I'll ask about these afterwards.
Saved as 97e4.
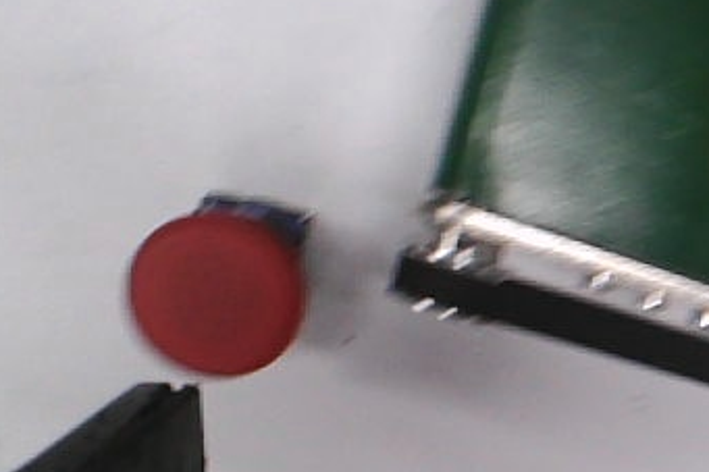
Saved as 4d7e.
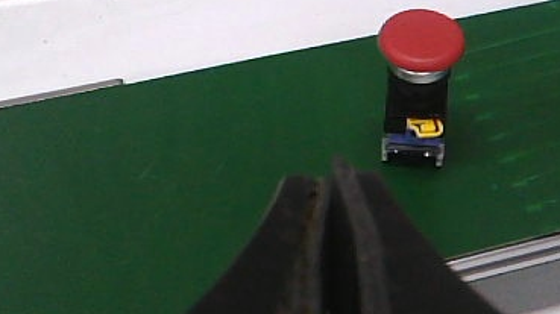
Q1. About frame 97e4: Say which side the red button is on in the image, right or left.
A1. left

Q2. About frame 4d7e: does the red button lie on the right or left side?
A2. right

